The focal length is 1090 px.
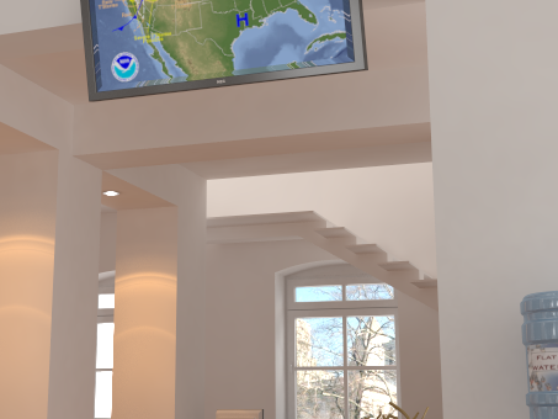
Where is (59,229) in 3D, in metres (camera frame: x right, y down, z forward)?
(-1.61, 0.15, 7.95)

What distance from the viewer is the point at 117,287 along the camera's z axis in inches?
399

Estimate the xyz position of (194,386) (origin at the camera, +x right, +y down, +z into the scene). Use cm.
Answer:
(-79, 163, 1018)

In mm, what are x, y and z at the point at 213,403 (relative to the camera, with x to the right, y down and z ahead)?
(-697, 2047, 11653)

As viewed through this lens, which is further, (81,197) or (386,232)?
(386,232)

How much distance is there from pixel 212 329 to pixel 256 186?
162 cm

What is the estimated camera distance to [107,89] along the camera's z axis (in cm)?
528

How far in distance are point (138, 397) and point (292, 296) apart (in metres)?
2.63

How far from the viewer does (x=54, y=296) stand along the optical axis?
7826 millimetres

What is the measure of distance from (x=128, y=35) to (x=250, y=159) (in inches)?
190

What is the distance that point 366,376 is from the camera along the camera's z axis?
13336mm

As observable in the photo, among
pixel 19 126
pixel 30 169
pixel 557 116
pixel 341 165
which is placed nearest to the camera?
pixel 557 116

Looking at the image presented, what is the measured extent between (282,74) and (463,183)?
953 mm

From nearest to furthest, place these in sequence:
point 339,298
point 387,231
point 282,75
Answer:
point 282,75 → point 387,231 → point 339,298

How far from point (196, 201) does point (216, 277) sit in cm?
161

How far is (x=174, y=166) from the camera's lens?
1006 cm

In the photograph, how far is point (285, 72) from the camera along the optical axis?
196 inches

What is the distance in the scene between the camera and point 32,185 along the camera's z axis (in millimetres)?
8025

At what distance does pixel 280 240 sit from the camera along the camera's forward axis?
38.6 ft

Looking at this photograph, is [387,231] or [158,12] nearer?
[158,12]

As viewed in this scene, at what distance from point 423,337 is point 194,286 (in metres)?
2.41

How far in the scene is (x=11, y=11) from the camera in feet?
18.5
